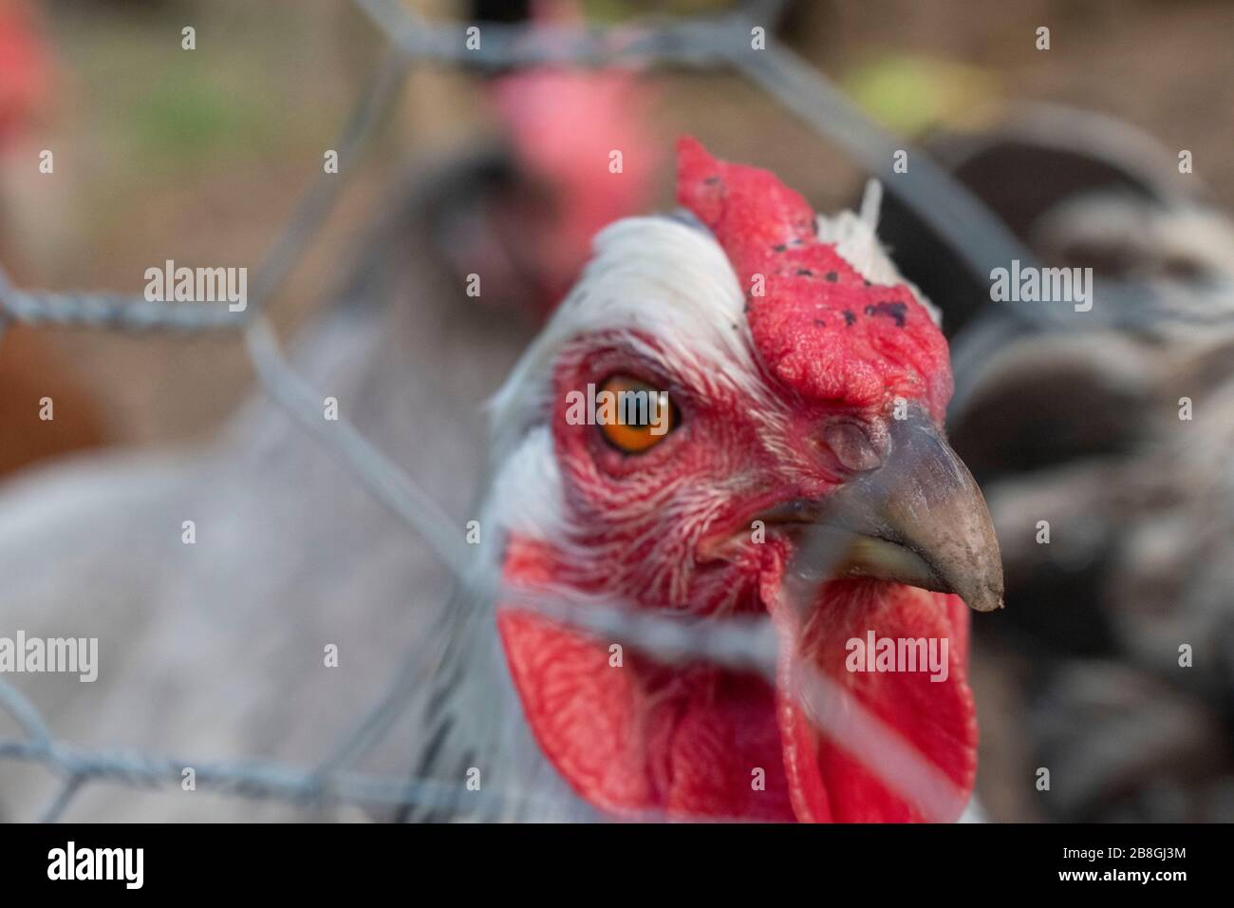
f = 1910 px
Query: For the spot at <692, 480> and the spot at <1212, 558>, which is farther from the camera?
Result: The spot at <1212, 558>.
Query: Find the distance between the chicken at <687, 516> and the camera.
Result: Approx. 0.247 m.
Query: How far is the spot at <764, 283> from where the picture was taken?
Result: Approx. 0.236 m.
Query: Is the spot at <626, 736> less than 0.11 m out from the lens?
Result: No.
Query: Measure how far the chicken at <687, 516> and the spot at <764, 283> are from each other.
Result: Approx. 0.032 m.
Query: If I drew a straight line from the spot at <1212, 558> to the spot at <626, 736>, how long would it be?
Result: Approx. 0.148 m.
